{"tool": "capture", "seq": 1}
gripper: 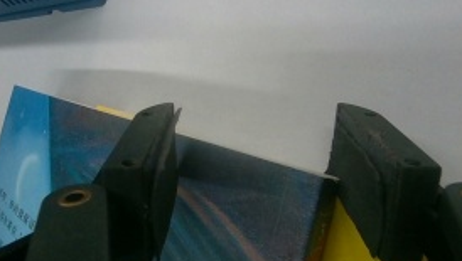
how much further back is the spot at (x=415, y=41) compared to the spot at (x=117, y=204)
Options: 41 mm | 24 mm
41 mm
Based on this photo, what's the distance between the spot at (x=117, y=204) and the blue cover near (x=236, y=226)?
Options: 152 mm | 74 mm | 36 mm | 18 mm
36 mm
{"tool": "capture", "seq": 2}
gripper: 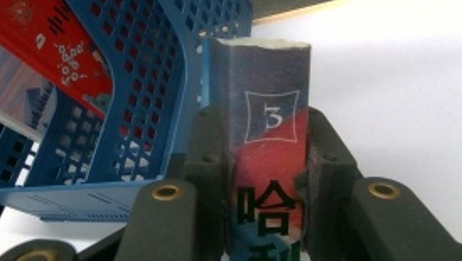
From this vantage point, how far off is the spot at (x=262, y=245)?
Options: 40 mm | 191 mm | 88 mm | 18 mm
88 mm
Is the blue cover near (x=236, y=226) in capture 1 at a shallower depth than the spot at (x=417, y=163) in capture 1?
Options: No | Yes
No
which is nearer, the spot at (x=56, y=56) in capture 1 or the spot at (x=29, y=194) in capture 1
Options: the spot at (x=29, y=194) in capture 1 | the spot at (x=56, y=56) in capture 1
the spot at (x=29, y=194) in capture 1
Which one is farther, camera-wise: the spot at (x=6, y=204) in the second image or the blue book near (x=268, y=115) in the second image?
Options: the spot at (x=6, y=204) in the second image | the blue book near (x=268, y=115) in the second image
the spot at (x=6, y=204) in the second image
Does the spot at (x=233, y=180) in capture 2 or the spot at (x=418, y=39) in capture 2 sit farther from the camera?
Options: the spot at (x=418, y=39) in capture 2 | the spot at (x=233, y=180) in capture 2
the spot at (x=418, y=39) in capture 2
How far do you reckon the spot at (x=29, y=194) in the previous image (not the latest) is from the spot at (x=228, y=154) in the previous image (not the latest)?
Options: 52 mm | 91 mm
91 mm
